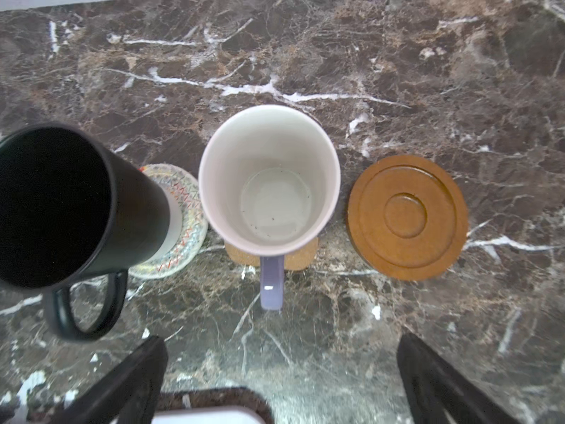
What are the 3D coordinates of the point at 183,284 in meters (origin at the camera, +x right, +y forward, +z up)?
(-0.096, 0.229, -0.066)

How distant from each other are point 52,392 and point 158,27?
0.36 m

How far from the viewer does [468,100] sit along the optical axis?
0.808 feet

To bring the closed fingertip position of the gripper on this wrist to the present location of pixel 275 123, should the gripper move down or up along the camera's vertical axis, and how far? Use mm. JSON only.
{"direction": "up", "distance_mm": 106}

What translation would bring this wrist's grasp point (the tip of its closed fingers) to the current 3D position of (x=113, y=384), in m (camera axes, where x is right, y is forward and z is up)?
(-0.047, -0.027, 0.004)

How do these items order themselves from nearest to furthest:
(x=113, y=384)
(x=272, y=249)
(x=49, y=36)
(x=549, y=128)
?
(x=113, y=384) → (x=272, y=249) → (x=549, y=128) → (x=49, y=36)

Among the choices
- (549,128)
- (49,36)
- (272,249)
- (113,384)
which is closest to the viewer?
(113,384)

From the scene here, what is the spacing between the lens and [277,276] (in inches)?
5.93

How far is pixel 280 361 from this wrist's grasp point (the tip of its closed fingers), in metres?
0.14

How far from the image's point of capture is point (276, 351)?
0.717 ft

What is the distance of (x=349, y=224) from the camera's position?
221mm

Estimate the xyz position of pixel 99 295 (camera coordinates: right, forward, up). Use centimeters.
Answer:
(-17.9, 23.0, -7.6)

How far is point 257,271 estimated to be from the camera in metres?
0.23

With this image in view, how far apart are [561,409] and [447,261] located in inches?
5.90

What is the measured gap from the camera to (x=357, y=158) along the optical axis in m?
0.24

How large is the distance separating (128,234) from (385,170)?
0.707 ft

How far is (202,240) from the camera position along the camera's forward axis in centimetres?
22.8

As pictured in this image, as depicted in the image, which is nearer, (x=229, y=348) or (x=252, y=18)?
(x=229, y=348)

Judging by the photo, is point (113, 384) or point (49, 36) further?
point (49, 36)

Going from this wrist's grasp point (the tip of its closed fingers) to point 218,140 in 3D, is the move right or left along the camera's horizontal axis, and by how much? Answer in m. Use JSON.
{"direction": "left", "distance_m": 0.039}

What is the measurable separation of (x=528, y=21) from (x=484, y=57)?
64 millimetres

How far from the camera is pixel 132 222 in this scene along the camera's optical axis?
144 mm

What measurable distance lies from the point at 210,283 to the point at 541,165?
0.34 metres

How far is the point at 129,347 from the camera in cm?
22.3

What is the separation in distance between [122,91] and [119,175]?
17.9cm

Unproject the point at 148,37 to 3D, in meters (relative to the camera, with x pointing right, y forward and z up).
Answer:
(-0.150, 0.265, 0.183)

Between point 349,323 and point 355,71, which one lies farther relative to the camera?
point 355,71
